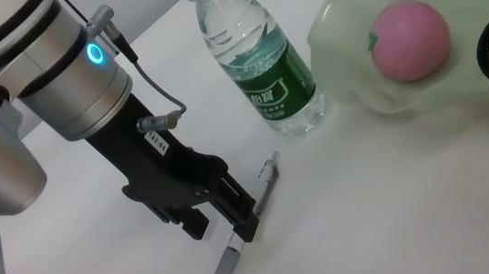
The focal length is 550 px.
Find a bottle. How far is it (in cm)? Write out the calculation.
Pixel: (244, 38)
Edge pixels: (222, 66), (278, 25)
Size in pixels = sqrt((278 - 222)**2 + (66 - 25)**2) = 69 px
Actual size ~ 5.7 cm
Depth = focal length * actual size / size in pixels = 550 * 5.7 / 69 = 45.4 cm
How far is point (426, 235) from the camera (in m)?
0.360
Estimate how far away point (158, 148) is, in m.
0.373
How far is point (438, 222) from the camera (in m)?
0.362
